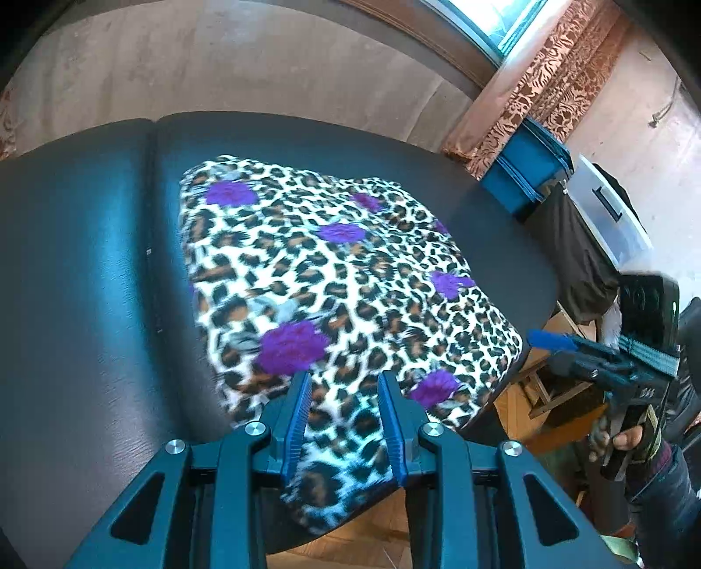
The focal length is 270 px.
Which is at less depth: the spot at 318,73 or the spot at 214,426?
The spot at 214,426 is nearer.
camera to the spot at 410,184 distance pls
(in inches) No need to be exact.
16 inches or so.
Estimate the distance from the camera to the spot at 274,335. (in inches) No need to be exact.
About 6 inches from the camera.
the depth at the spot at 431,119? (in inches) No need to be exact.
26 inches.
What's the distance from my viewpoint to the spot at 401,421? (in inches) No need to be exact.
Estimated at 3 inches.
